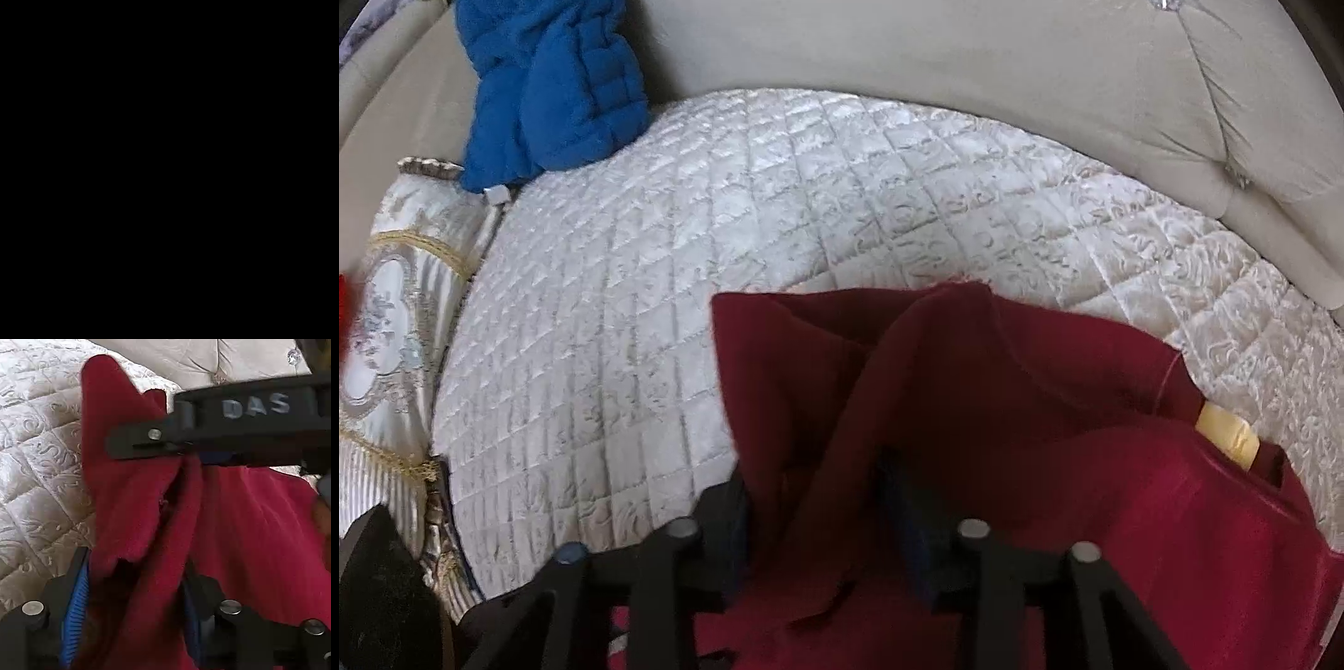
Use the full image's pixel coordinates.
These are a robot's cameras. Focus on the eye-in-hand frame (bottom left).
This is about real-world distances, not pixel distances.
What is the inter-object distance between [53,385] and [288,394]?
0.21 meters

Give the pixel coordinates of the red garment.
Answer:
(133,466)

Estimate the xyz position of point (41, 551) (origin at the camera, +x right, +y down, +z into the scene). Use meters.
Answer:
(-0.066, 0.027, 0.142)

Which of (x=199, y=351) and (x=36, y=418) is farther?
(x=199, y=351)

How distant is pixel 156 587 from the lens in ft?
0.34

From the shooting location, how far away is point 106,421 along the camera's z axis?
16.4 centimetres

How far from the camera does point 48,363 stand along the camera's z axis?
0.23m

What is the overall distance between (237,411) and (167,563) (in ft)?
0.20

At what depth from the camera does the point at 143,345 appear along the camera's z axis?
1.105 ft

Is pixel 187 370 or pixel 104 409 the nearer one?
pixel 104 409

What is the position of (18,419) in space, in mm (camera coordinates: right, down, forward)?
(-105, -60, 178)

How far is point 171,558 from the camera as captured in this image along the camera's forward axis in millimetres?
113

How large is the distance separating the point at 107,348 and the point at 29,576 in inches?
12.58

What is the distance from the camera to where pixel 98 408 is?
167mm

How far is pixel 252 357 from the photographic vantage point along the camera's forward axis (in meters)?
0.36

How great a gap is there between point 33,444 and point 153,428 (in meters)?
0.10

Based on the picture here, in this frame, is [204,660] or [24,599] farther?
[24,599]

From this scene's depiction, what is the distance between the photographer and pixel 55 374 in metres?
0.23
